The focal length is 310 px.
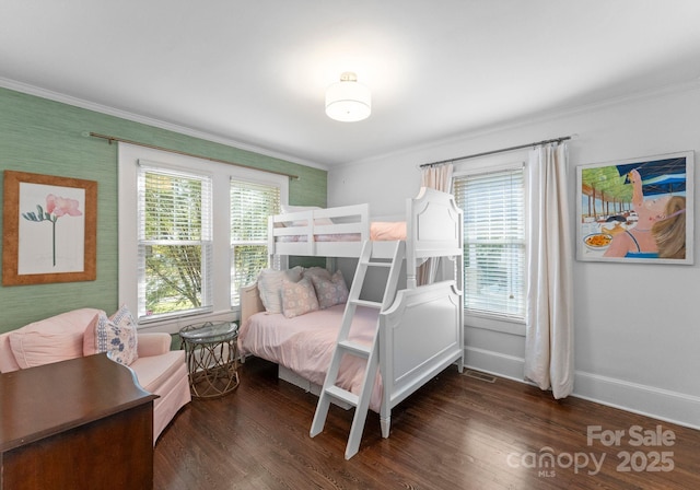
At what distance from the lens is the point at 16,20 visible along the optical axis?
1655 mm

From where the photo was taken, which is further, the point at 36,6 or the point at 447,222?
the point at 447,222

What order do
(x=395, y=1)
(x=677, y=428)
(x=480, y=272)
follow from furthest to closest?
(x=480, y=272), (x=677, y=428), (x=395, y=1)

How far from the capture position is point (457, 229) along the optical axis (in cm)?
312

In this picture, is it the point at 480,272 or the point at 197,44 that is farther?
the point at 480,272

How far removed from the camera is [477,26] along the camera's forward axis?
1.71 meters

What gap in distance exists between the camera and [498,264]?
3.24m

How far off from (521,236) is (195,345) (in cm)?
323

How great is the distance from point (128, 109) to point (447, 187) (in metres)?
3.11

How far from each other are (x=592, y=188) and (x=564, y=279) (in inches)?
31.6

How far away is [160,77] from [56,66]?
2.05 ft

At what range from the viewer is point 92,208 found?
260 cm

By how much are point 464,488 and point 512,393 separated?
1.35 m

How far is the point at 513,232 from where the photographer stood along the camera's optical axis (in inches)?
123

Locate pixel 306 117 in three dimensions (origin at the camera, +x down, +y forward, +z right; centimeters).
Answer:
(-118, 292, -40)

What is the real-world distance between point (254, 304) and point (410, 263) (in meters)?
1.95

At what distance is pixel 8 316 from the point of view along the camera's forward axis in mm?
2250

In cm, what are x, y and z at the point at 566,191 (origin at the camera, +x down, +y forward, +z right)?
(-46, 271, 186)

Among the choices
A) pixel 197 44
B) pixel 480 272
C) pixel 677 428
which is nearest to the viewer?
pixel 197 44

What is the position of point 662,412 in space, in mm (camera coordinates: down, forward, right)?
(1284, 2408, 2388)

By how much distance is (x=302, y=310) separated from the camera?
328 cm

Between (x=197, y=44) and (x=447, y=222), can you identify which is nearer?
(x=197, y=44)

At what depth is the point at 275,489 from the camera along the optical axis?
5.69 feet
